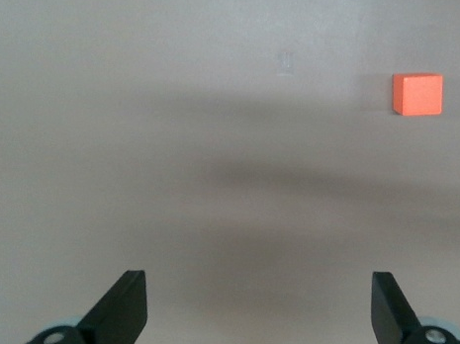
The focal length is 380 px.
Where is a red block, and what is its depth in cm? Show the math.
Pixel: (417, 92)
Edge pixels: (393, 94), (442, 94)
Apparent size = 442 - 393 = 49 px
Actual size ≈ 6.1 cm
Depth = focal length * actual size / apparent size = 380 * 6.1 / 49 = 47.3 cm
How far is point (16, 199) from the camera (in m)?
0.564
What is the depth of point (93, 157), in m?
0.549
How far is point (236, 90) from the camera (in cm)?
52.6
